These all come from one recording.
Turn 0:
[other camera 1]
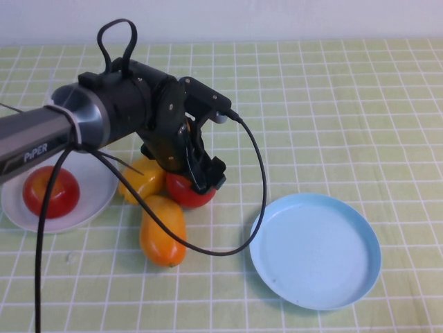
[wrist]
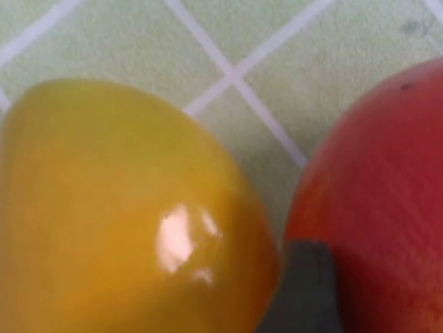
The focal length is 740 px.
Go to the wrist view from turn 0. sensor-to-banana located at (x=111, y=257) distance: 138 mm.
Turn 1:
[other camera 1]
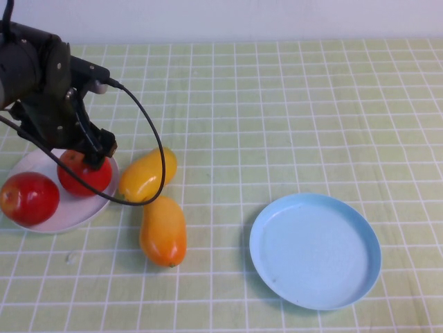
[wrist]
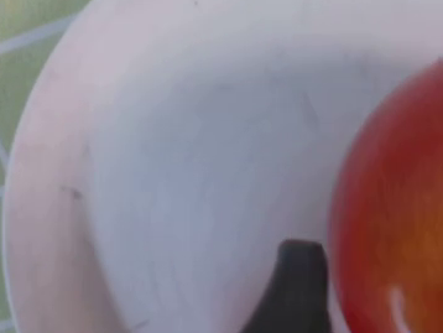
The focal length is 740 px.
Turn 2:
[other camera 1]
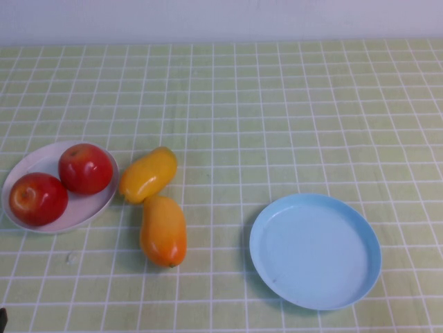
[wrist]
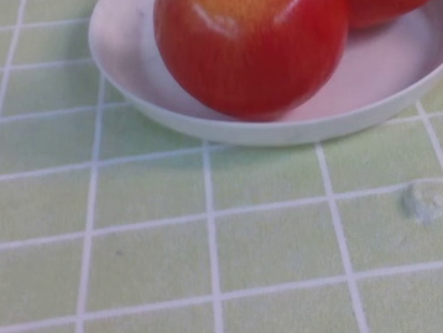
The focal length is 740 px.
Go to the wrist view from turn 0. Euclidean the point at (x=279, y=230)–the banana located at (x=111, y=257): 56 mm.
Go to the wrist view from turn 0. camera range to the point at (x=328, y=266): 102 mm.
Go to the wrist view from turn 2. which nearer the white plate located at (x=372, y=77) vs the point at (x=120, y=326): The point at (x=120, y=326).
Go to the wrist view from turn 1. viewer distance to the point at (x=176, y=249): 219 mm.
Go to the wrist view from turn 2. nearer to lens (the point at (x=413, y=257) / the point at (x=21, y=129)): The point at (x=413, y=257).
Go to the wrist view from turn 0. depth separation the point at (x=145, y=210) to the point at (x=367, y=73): 37 mm.
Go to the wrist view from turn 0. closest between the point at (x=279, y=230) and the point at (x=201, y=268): The point at (x=201, y=268).
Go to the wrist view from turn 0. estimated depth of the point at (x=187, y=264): 141 mm.
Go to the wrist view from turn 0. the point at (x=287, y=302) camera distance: 92 mm.
